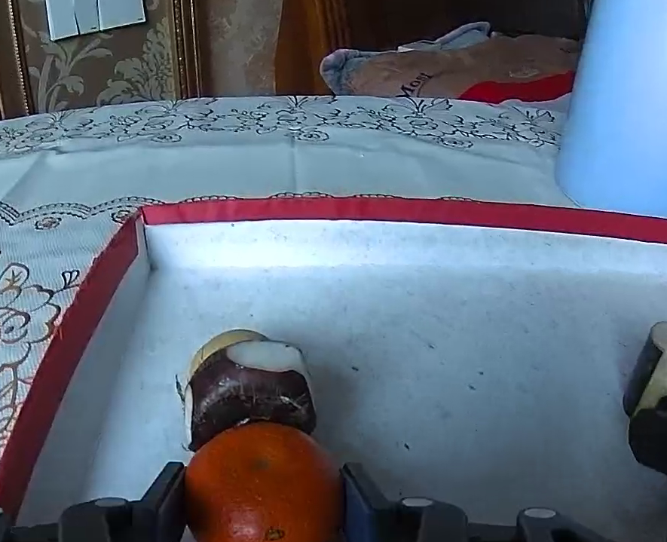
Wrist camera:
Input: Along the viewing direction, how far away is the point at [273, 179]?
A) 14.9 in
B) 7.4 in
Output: A)
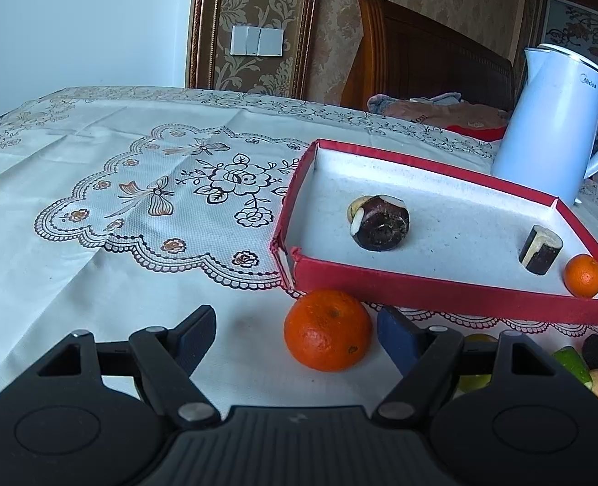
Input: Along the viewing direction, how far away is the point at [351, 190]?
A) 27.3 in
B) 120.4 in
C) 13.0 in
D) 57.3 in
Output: C)
